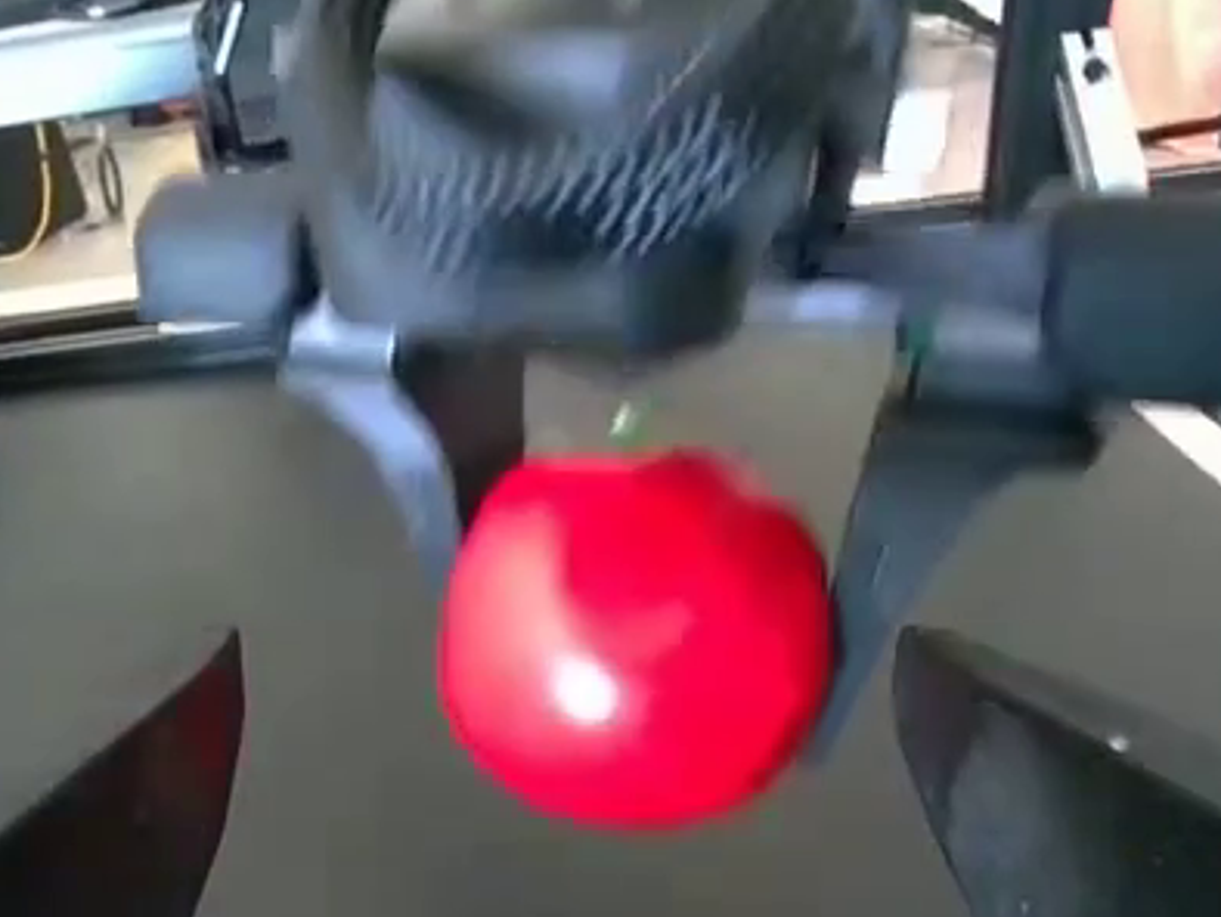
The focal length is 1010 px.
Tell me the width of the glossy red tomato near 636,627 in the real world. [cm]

6.2 cm

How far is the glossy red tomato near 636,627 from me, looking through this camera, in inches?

5.9 in

